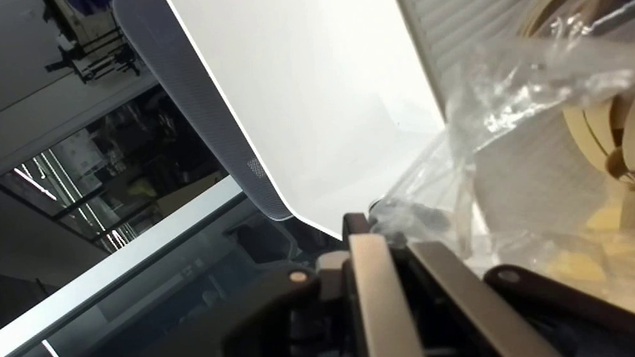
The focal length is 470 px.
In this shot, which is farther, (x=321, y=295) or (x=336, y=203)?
(x=336, y=203)

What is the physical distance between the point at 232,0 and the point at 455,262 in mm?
405

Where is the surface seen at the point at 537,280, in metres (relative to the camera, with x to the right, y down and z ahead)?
(0.056, 0.026, 0.124)

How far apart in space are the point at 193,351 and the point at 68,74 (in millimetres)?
5360

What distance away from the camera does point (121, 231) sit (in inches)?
203.56

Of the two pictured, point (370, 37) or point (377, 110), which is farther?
point (377, 110)

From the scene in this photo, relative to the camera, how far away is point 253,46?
481mm

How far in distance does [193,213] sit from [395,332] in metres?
3.249

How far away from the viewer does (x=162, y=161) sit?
517.3 centimetres

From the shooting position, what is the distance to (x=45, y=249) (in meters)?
5.258

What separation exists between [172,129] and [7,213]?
6.254 ft

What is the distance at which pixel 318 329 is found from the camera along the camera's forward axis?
122 millimetres

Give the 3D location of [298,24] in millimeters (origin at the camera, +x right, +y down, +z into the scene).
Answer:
(-20, -163, 495)

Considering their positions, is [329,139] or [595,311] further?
[329,139]

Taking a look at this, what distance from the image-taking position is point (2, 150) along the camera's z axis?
4359mm

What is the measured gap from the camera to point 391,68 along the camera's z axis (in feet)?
1.609

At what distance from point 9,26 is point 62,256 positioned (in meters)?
2.837

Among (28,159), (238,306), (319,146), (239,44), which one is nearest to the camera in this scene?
(238,306)

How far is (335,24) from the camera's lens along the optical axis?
506mm

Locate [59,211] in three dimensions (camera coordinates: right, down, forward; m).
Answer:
(-2.860, 0.368, 4.997)

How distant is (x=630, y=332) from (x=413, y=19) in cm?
15.0

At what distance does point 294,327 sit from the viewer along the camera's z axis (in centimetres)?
11.8

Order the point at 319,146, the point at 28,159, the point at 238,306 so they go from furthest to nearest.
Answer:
the point at 28,159, the point at 319,146, the point at 238,306
